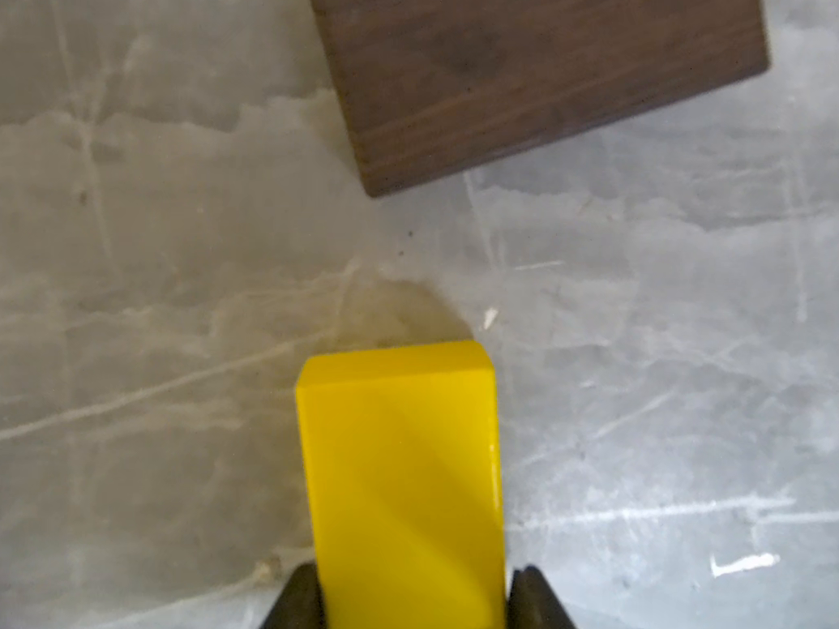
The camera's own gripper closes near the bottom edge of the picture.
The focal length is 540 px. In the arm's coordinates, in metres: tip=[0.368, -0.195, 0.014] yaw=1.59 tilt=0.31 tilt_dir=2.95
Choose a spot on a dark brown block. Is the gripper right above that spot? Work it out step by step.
Dark brown block: pixel (536, 11)
Spot straight below the gripper: (409, 595)
Offset right in the image ≈ 0.018 m
Offset up in the image ≈ 0.088 m
Image right, in the arm's axes = (cos(yaw), sin(yaw)) = (cos(1.59), sin(1.59)) = (-0.019, 1.000)
Image up, in the arm's axes = (-sin(yaw), cos(yaw)) = (-1.000, -0.019)
Move = offset right * image right + offset up * image up = 0.018 * (-0.019, 1.000) + 0.088 * (-1.000, -0.019) = (-0.088, 0.016) m
New position = tip + move = (0.368, -0.195) + (-0.088, 0.016) = (0.280, -0.179) m
Distance to move = sqrt((-0.088)^2 + 0.016^2) = 0.089 m
Lined up (within 0.02 m)? 0.089 >= 0.02, so no
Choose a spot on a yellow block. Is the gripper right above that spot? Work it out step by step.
Yellow block: pixel (400, 491)
Spot straight below the gripper: (409, 595)
Offset right in the image ≈ -0.002 m
Offset up in the image ≈ 0.022 m
Image right, in the arm's axes = (cos(yaw), sin(yaw)) = (cos(1.59), sin(1.59)) = (-0.019, 1.000)
Image up, in the arm's axes = (-sin(yaw), cos(yaw)) = (-1.000, -0.019)
Move = offset right * image right + offset up * image up = -0.002 * (-0.019, 1.000) + 0.022 * (-1.000, -0.019) = (-0.022, -0.002) m
New position = tip + move = (0.368, -0.195) + (-0.022, -0.002) = (0.346, -0.197) m
Distance to move = sqrt((-0.022)^2 + (-0.002)^2) = 0.022 m
Lined up (within 0.02 m)? 0.022 >= 0.02, so no
